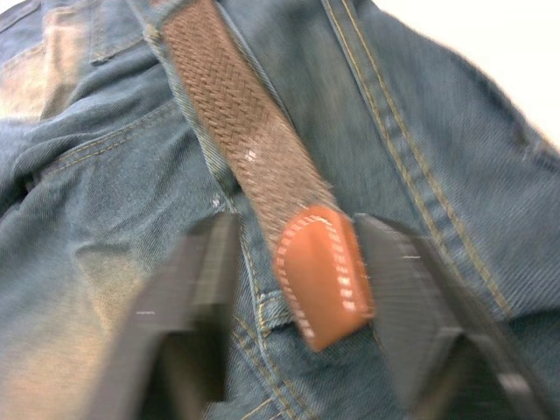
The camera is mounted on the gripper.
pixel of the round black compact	Not in view.
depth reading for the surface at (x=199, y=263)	2.7 in.
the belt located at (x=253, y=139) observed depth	5.8 in.
